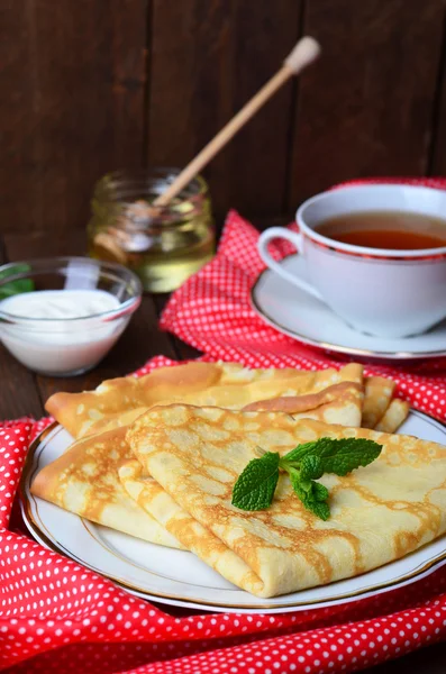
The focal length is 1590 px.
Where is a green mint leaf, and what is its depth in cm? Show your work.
Location: (330, 456)
Opposite edges: (280, 463), (381, 448)
Size in pixels = √((381 − 280)² + (463 − 448)²) = 102 px
Physical size ≈ 4.2 cm
Depth = focal length × physical size / size in pixels = 1590 × 4.2 / 102 = 65.5 cm
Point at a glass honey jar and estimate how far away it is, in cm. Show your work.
Location: (152, 227)
Opposite edges: (92, 197), (211, 256)
Size in pixels = √((211 − 92)² + (256 − 197)²) = 133 px
Physical size ≈ 7.9 cm
Depth = focal length × physical size / size in pixels = 1590 × 7.9 / 133 = 94.4 cm
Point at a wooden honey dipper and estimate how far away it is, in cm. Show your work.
Location: (220, 139)
Opposite edges: (108, 252), (317, 43)
Size in pixels = √((317 − 108)² + (252 − 43)²) = 296 px
Physical size ≈ 17.6 cm
Depth = focal length × physical size / size in pixels = 1590 × 17.6 / 296 = 94.5 cm
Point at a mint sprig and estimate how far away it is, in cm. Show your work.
Location: (302, 472)
Opposite edges: (233, 495), (381, 446)
Size in pixels = √((381 − 233)² + (495 − 446)²) = 156 px
Physical size ≈ 6.3 cm
Depth = focal length × physical size / size in pixels = 1590 × 6.3 / 156 = 64.2 cm
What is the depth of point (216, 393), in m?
0.737
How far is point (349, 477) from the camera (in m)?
0.651
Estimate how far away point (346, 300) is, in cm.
82.6
